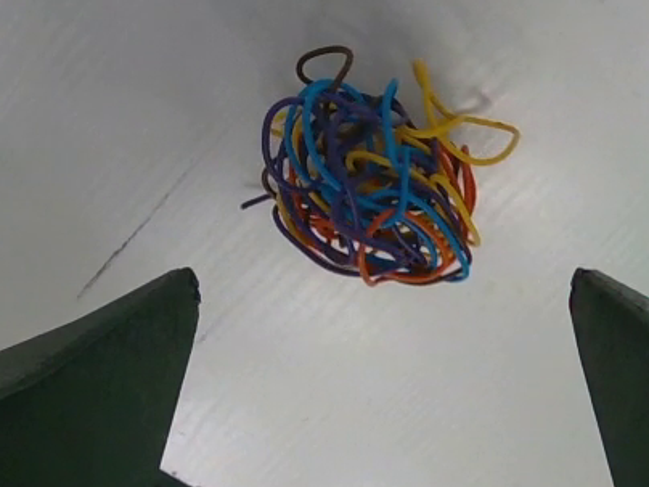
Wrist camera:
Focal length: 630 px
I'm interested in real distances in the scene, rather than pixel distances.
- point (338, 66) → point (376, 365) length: 11.0 cm
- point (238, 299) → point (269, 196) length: 4.0 cm
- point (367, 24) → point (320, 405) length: 14.0 cm
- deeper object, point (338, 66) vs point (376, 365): point (376, 365)
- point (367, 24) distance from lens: 18.2 cm
